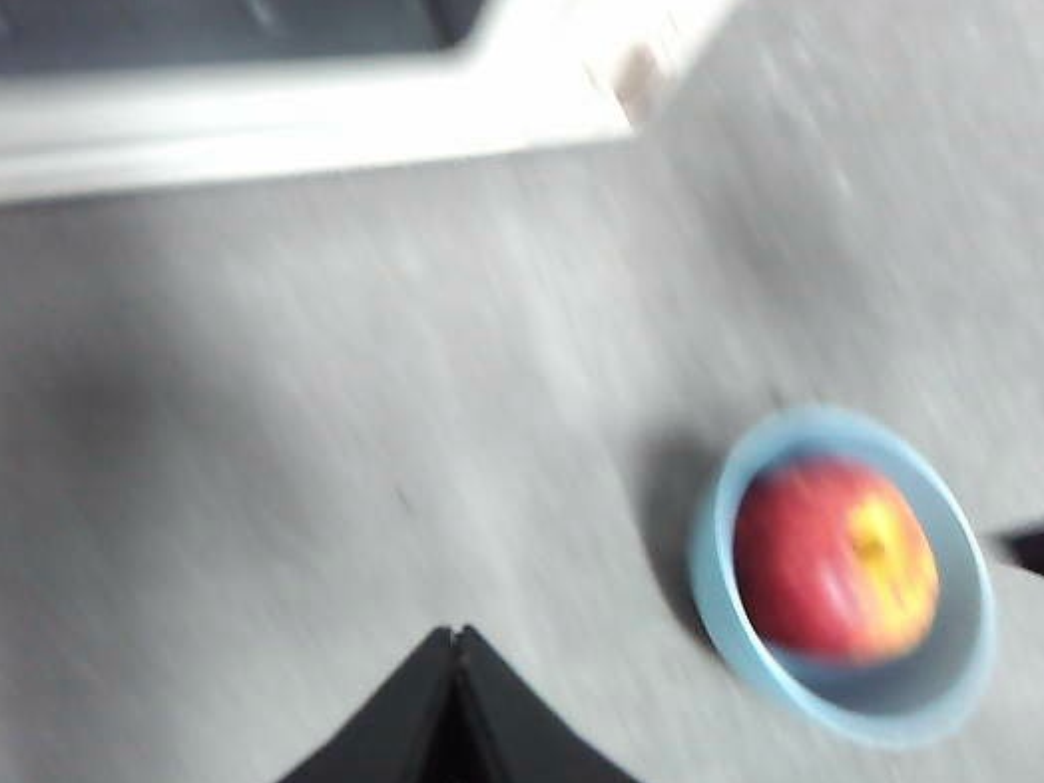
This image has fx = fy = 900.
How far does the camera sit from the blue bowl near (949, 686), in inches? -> 13.5 inches
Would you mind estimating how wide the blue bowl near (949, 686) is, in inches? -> 4.9 inches
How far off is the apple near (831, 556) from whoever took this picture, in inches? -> 13.3 inches
